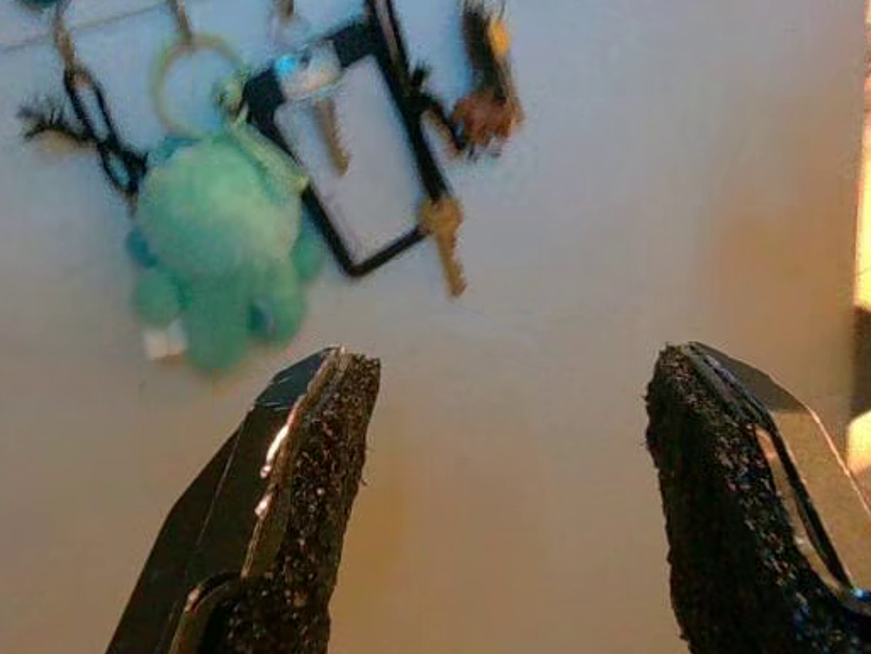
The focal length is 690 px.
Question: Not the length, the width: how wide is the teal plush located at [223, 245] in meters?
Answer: 0.076 m.

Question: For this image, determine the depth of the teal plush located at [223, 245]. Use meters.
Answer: 0.298 m.

